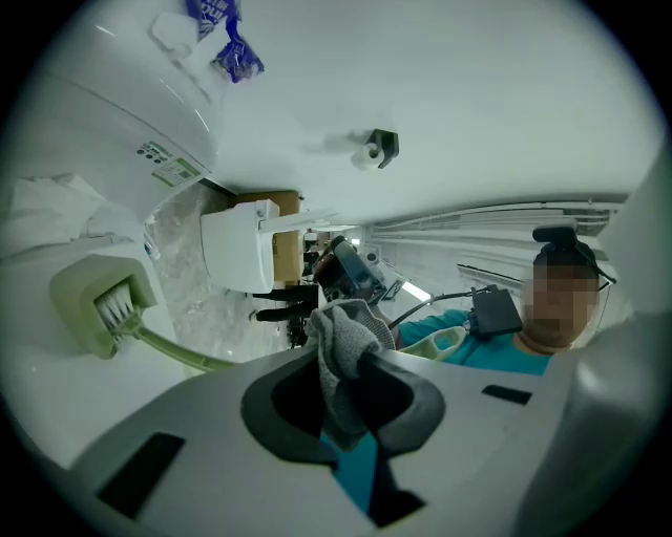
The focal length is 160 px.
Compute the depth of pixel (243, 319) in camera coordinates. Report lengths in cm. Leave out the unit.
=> 148.5
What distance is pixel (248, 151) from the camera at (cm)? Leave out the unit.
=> 58.9
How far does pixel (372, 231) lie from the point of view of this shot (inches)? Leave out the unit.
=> 182.7
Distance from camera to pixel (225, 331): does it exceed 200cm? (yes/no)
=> No.
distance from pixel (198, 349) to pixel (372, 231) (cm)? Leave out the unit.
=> 463.9
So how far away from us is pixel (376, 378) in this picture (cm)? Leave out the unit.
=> 6.9
